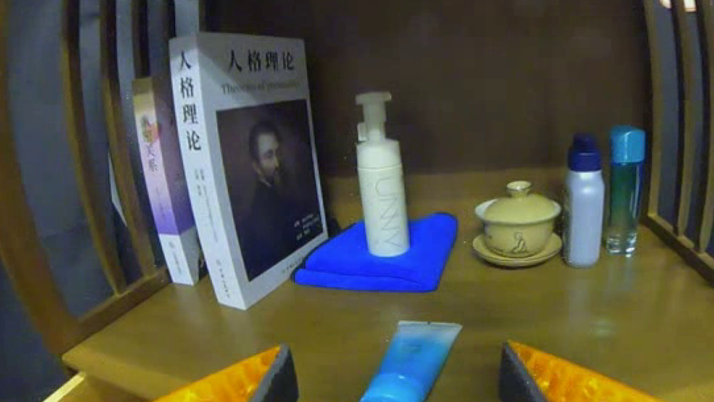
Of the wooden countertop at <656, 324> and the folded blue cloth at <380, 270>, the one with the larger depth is the folded blue cloth.
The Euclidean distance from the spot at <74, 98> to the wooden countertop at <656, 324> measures 513 mm.
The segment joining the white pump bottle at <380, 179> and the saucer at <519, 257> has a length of 158 mm.
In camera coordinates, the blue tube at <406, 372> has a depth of 230 mm.
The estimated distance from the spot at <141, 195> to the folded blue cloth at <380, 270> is 262 mm.
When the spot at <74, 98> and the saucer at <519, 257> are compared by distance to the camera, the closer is the spot at <74, 98>.
